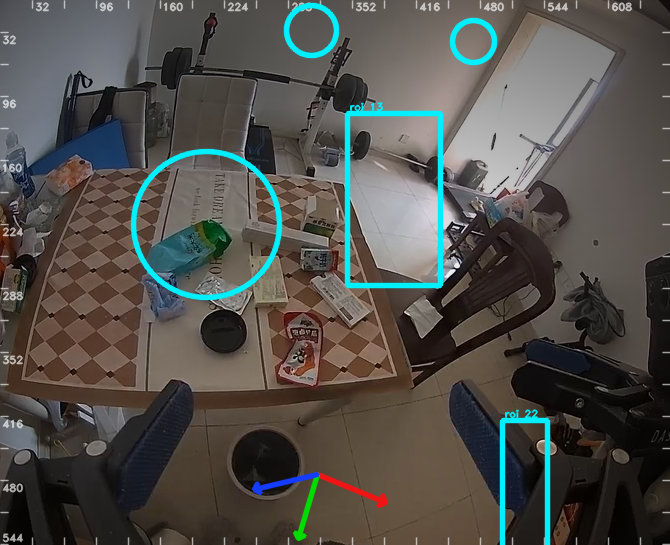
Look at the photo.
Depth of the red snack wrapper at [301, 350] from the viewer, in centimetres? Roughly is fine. 54 cm
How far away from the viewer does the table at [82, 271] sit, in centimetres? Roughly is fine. 46 cm
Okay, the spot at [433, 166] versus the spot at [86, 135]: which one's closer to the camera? The spot at [86, 135]
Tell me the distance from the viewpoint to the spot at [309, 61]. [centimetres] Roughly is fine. 203 cm
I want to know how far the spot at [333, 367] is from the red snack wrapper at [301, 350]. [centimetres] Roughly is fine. 7 cm
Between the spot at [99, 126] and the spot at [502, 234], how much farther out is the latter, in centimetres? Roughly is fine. 35 cm
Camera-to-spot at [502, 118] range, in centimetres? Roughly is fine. 277 cm
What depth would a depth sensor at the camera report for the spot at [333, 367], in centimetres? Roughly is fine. 54 cm
